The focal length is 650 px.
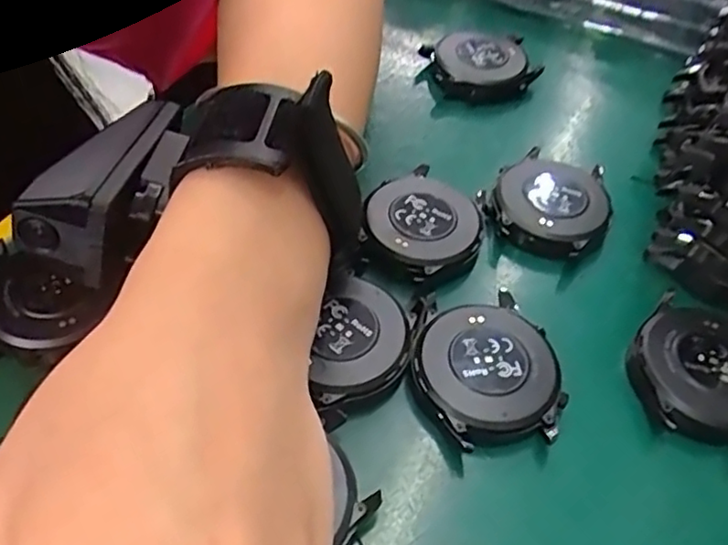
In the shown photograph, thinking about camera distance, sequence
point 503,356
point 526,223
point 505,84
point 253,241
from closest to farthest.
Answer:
point 253,241
point 503,356
point 526,223
point 505,84

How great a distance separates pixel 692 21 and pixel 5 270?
1.128ft

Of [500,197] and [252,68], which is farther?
[500,197]

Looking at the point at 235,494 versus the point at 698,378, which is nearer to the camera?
the point at 235,494

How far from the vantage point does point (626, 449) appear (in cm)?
20.2

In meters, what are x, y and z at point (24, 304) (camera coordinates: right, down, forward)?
(-0.104, 0.010, 0.199)

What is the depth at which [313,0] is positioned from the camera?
0.239 meters

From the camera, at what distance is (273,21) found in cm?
22.5

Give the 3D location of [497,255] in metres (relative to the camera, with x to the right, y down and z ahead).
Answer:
(0.050, -0.006, 0.243)

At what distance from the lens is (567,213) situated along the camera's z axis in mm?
241

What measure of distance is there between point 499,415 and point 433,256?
6.2 centimetres

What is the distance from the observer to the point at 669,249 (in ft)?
0.753

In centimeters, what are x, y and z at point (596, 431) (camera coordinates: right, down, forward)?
(7.5, 5.1, 21.0)

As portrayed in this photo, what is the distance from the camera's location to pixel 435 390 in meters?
0.192

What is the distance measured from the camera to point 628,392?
0.206 metres

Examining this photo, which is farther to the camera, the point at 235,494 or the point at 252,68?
the point at 252,68

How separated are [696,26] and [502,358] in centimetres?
24.6

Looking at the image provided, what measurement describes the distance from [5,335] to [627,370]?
0.630 feet

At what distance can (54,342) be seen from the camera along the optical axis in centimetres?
19.4

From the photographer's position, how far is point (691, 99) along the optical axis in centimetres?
25.2

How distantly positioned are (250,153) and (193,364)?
61mm

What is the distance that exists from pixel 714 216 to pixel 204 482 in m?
0.179

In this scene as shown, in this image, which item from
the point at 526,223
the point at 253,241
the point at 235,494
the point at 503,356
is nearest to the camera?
the point at 235,494
